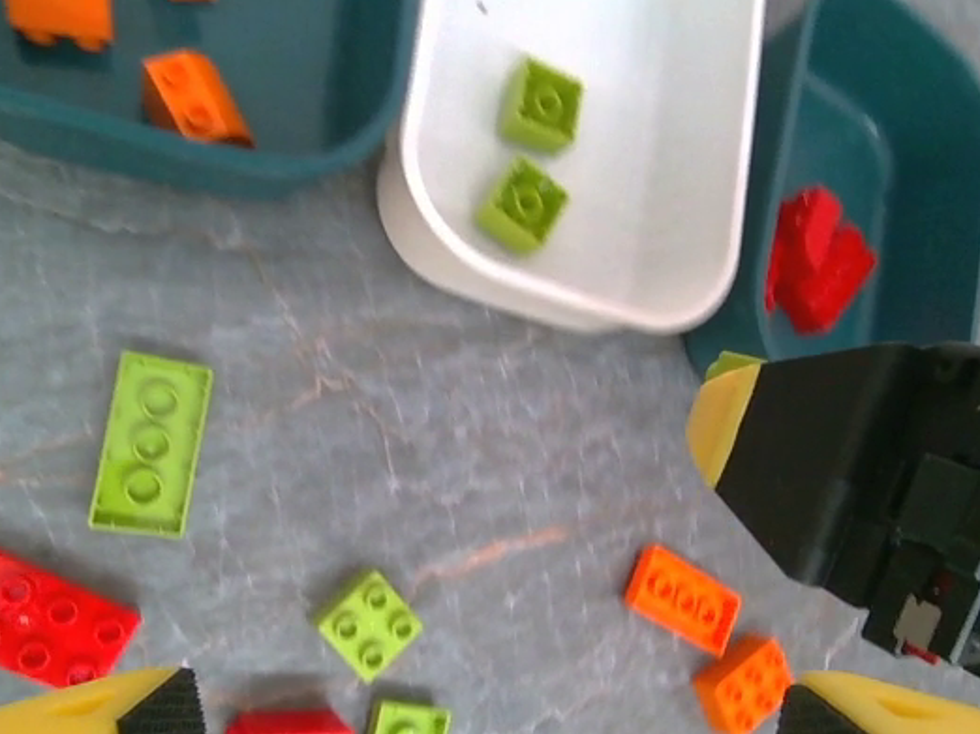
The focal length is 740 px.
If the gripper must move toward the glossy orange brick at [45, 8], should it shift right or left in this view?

Left.

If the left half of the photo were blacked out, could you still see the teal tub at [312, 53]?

No.

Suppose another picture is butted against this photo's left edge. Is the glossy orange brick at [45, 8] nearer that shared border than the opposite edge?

Yes.

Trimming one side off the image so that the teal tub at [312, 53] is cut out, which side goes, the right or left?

Left.

